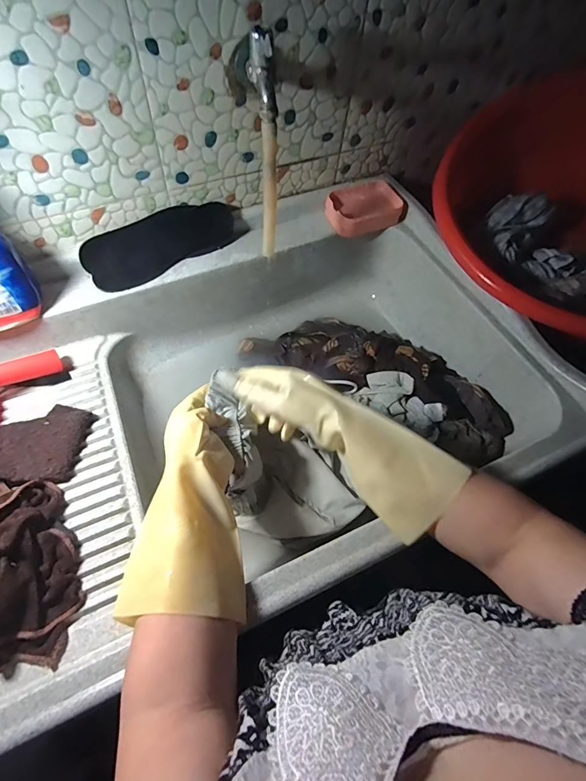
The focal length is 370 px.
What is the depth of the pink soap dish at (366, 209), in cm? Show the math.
Edge pixels: (326, 218), (404, 201)
Actual size ≈ 14.2 cm
Size in the image = √((404 − 326)² + (218 − 201)²) = 80 px
Distance = focal length × actual size ÷ size in the image = 370 × 14.2 ÷ 80 = 65.7 cm
